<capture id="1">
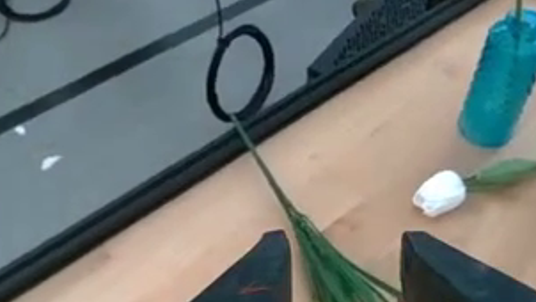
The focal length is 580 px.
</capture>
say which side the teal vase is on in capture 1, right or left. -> right
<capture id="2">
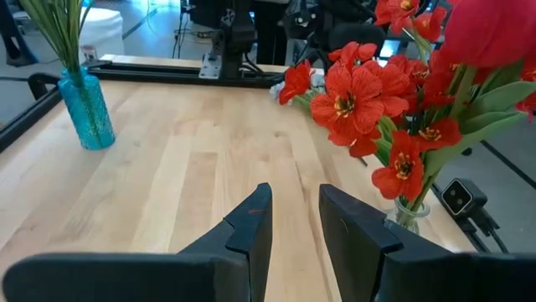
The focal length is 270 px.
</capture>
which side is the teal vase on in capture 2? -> left
